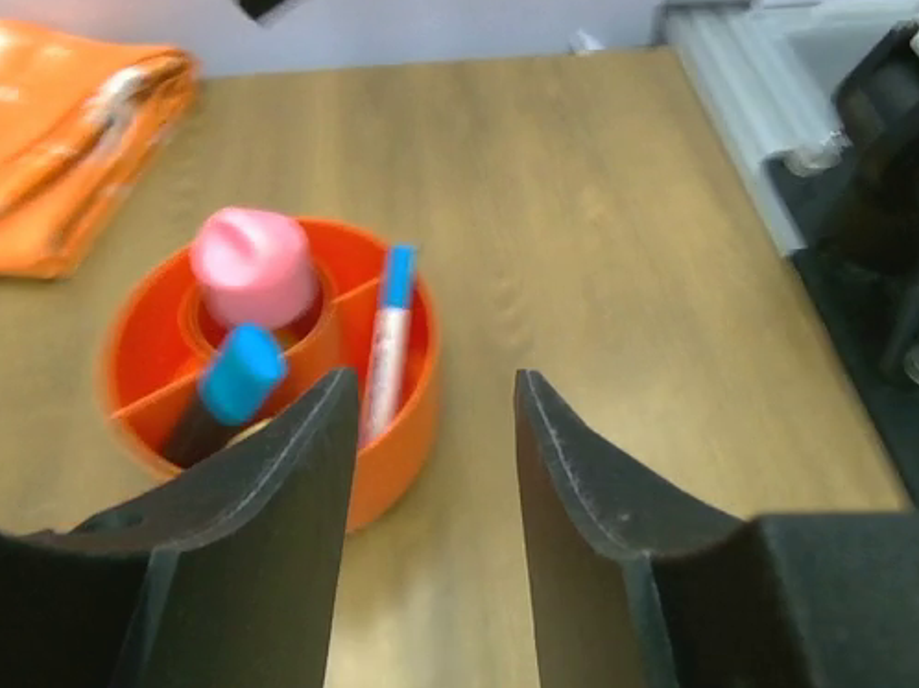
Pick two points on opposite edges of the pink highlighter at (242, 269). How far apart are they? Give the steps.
Real span ≈ 4.5 cm
Edge pixels: (192, 269), (312, 269)
Span in pixels = 312 − 192 = 120 px
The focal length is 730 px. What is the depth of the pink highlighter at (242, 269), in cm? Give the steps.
Distance from the camera = focal length × real span ÷ span in pixels = 730 × 4.5 ÷ 120 = 27.4 cm
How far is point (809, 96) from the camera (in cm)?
58.4
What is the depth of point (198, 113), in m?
0.565
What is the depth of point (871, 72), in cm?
39.2
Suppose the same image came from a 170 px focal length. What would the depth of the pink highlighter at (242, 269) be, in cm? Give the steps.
Distance from the camera = focal length × real span ÷ span in pixels = 170 × 4.5 ÷ 120 = 6.4 cm
